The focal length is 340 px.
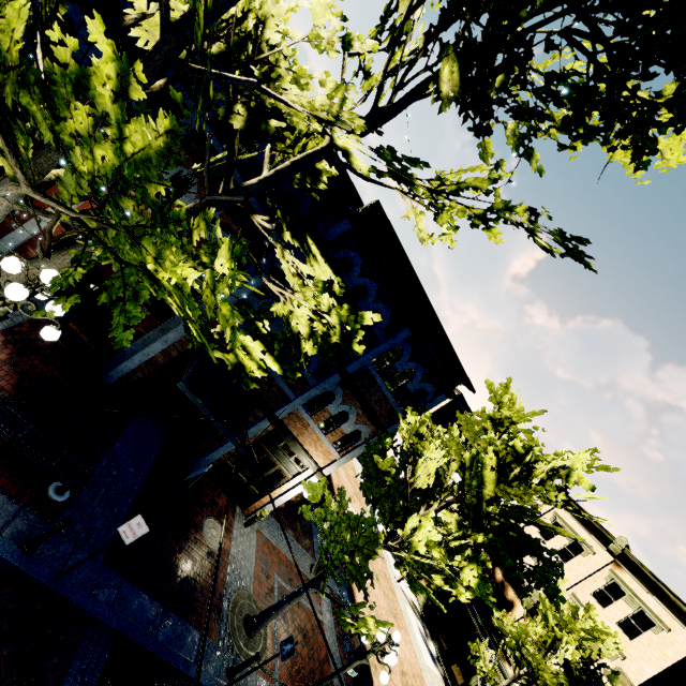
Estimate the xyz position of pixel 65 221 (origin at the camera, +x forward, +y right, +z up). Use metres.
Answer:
(5.46, -4.41, 1.94)

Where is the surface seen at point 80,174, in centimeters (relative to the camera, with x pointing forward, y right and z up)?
(425, -325, 209)

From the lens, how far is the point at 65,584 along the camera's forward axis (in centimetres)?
630

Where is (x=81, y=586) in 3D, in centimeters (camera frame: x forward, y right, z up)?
(654, -497, -465)

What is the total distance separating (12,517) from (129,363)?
4.82 metres

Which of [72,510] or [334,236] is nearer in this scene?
[72,510]

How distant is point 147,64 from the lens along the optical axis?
4.77m

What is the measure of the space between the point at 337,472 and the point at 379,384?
66.2 feet

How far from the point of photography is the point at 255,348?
538 centimetres

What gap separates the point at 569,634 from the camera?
17406mm

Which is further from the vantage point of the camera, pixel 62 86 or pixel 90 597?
pixel 90 597

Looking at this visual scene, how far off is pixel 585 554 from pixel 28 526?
104 feet

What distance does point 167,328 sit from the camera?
1057cm

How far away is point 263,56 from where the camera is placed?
5.51 meters

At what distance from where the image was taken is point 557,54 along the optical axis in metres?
7.54

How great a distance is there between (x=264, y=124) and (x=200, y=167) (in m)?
2.29

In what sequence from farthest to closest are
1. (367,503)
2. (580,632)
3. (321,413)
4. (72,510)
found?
(580,632)
(321,413)
(367,503)
(72,510)

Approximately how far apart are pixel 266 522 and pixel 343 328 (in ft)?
36.0

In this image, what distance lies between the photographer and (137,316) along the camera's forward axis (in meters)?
3.62

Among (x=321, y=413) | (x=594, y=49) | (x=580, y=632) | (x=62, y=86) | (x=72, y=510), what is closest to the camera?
(x=62, y=86)

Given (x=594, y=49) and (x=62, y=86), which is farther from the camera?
(x=594, y=49)

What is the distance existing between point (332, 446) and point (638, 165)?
10.9 meters

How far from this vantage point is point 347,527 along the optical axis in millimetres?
9516
